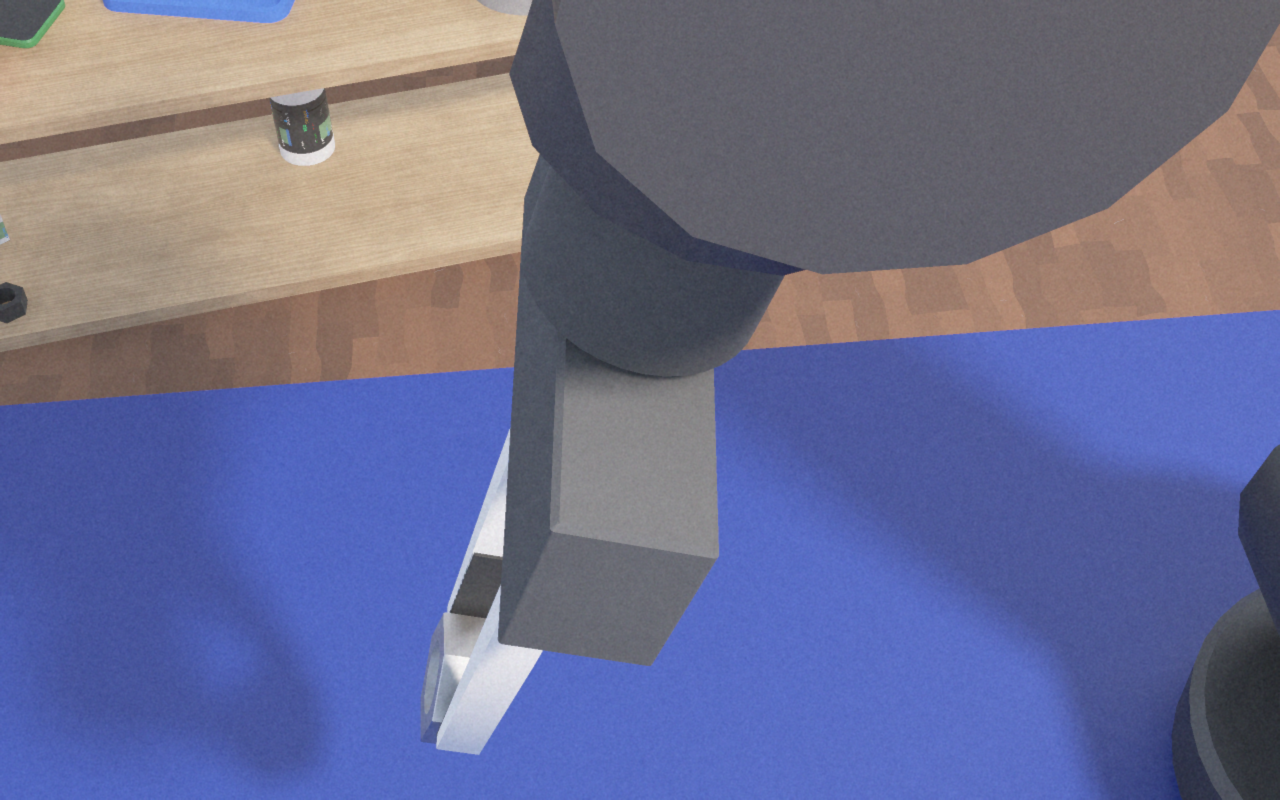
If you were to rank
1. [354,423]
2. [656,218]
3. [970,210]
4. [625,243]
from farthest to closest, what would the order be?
1. [354,423]
2. [625,243]
3. [656,218]
4. [970,210]

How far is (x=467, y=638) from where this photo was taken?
0.489 m

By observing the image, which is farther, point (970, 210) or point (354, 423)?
point (354, 423)

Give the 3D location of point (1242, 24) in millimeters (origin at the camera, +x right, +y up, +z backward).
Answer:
(83, 52, -244)

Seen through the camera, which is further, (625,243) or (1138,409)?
(1138,409)

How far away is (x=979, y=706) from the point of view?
0.621 metres

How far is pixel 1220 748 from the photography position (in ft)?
1.868

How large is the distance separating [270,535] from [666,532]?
1.231 feet

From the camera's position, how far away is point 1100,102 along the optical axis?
25.2 cm

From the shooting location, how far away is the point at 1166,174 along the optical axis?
1733mm

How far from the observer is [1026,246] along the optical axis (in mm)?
1667

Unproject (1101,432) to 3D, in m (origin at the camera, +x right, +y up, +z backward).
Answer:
(0.184, -0.013, -0.704)

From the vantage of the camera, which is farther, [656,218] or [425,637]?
[425,637]

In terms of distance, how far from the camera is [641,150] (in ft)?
0.821

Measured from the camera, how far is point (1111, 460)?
694 mm

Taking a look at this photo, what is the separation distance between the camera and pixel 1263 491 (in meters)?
0.549

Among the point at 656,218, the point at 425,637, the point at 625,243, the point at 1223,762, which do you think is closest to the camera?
the point at 656,218

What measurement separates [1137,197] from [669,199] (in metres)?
1.539

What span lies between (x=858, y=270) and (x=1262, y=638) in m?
0.383

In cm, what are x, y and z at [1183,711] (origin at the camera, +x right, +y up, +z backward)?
(18.3, -10.5, -59.3)

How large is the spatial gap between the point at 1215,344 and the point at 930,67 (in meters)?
0.531

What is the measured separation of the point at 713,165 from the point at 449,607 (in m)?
0.275

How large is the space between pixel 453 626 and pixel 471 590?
1.1 centimetres
